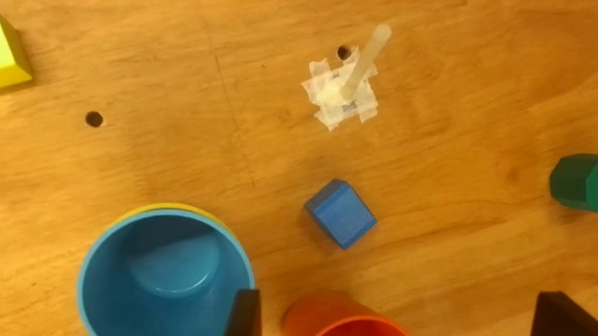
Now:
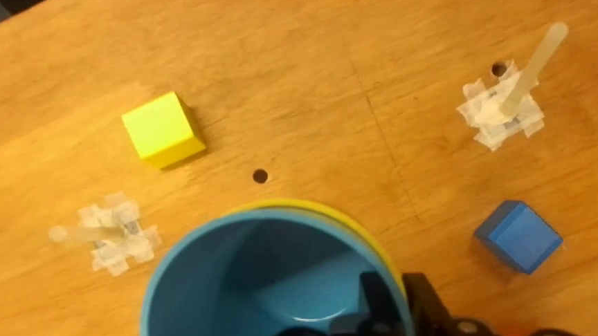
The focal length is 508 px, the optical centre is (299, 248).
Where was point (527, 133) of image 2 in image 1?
[362, 119]
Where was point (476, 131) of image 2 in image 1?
[317, 108]
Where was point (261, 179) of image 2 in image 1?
[95, 123]
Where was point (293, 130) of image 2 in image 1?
[135, 76]
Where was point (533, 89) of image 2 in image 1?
[371, 78]
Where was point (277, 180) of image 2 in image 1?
[112, 126]
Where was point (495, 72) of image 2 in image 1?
[341, 55]
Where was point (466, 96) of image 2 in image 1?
[311, 73]
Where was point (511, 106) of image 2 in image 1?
[350, 91]
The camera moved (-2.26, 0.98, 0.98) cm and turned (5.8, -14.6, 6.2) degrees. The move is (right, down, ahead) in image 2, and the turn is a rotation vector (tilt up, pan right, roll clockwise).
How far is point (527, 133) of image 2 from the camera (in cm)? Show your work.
In image 1: (362, 119)
Lens distortion: small
With the camera's turn undone = (362, 119) rotated by (-5.8, 14.6, -6.2) degrees = (485, 153)
Parallax in x = 485 - 527 = -42 px
Pixels from centre = 485 - 299 = 186 px
Depth = (focal length · move right - pixels from centre · move ahead) / parallax = (508 · (-2.26) - 186 · 0.98) / (-42) = (-1148.08 - 182.28) / (-42) = -1330.36 / (-42) = 31.7 cm
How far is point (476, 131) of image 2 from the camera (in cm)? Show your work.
In image 1: (317, 108)
Lens distortion: small
With the camera's turn undone = (317, 108) rotated by (-5.8, 14.6, -6.2) degrees = (436, 150)
Parallax in x = 436 - 476 = -40 px
Pixels from centre = 436 - 299 = 137 px
Depth = (focal length · move right - pixels from centre · move ahead) / parallax = (508 · (-2.26) - 137 · 0.98) / (-40) = (-1148.08 - 134.26) / (-40) = -1282.34 / (-40) = 32.1 cm
